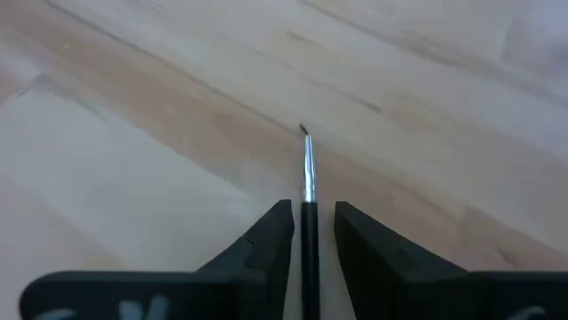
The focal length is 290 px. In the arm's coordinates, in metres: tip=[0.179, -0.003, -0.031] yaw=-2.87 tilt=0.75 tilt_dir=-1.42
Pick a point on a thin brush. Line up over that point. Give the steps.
Thin brush: pixel (307, 178)
Going straight down, the gripper lands at: (313, 209)
Gap right in the image ≈ -0.003 m
Gap up in the image ≈ 0.010 m
Image right, in the arm's axes = (cos(yaw), sin(yaw)) = (cos(-2.87), sin(-2.87)) = (-0.963, -0.268)
Image up, in the arm's axes = (-sin(yaw), cos(yaw)) = (0.268, -0.963)
Move = gap right * image right + gap up * image up = -0.003 * (-0.963, -0.268) + 0.010 * (0.268, -0.963) = (0.006, -0.009) m
New position = tip + move = (0.179, -0.003) + (0.006, -0.009) = (0.185, -0.012) m
Distance to move = sqrt(0.006^2 + (-0.009)^2) = 0.011 m
Lined up before the move (within 0.02 m)? 0.011 < 0.02, so yes
